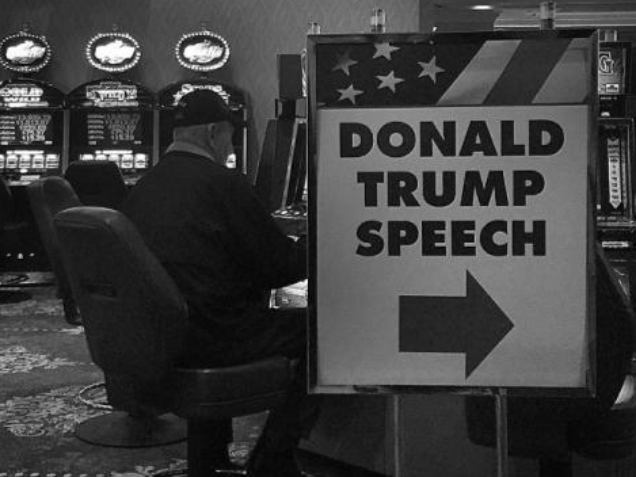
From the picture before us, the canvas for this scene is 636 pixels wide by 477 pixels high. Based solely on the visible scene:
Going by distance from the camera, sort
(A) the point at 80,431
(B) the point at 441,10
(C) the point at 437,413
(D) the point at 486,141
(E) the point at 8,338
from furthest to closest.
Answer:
(B) the point at 441,10
(E) the point at 8,338
(A) the point at 80,431
(C) the point at 437,413
(D) the point at 486,141

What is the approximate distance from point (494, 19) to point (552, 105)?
19270mm

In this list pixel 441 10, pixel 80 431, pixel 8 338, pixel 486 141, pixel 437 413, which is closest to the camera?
pixel 486 141

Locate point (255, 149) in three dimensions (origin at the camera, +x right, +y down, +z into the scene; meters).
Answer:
(-0.44, -0.63, 7.14)

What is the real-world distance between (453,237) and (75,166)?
4.93 m

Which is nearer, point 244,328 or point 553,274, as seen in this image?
point 553,274

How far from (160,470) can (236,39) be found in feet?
15.1

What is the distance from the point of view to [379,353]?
5.00ft

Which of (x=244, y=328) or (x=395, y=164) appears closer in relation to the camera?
(x=395, y=164)

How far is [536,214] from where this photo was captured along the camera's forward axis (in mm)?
1497

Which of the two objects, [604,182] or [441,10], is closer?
[604,182]

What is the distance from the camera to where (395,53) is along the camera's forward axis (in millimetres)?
1514

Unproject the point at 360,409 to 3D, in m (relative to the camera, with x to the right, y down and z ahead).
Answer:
(0.12, 0.51, 3.03)

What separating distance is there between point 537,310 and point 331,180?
361 millimetres

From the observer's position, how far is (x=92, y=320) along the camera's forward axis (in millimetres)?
2545

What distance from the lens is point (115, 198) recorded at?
6211 millimetres

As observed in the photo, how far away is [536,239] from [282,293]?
1.52m

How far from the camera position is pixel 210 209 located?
2.53m

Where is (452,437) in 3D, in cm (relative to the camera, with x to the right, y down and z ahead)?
(38, 56, 290)

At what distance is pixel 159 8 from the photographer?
7.21 m

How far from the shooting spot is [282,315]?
273cm

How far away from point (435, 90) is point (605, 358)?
0.86 m

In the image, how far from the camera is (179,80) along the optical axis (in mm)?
6863
